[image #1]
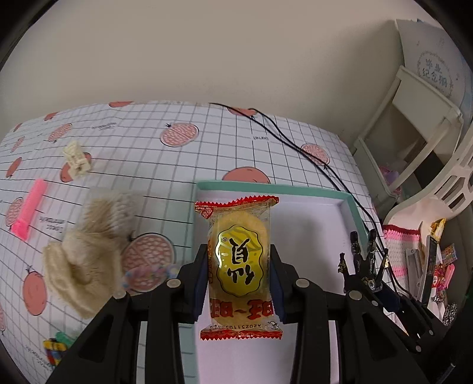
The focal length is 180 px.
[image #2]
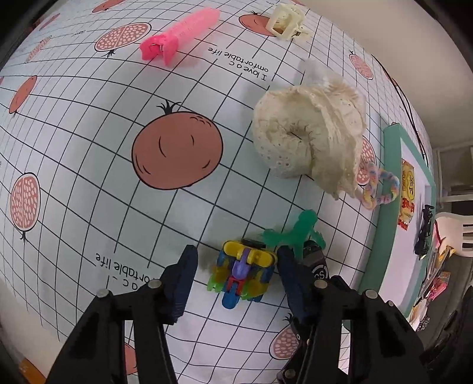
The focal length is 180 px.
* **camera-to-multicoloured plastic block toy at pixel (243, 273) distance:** 11 cm
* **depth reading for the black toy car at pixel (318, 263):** 12 cm
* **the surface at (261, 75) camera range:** 15 cm
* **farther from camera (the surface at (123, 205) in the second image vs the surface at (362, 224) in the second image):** The surface at (362, 224) in the second image
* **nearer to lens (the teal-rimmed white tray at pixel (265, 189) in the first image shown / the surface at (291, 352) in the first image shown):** The surface at (291, 352) in the first image shown
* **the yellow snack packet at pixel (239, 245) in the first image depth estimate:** 10 cm
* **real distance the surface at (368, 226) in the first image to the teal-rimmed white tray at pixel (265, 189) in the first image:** 21 cm
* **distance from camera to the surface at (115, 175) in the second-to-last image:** 22 cm
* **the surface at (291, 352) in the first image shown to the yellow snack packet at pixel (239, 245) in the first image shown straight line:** 16 cm
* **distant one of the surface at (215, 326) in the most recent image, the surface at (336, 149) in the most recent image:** The surface at (215, 326) in the most recent image
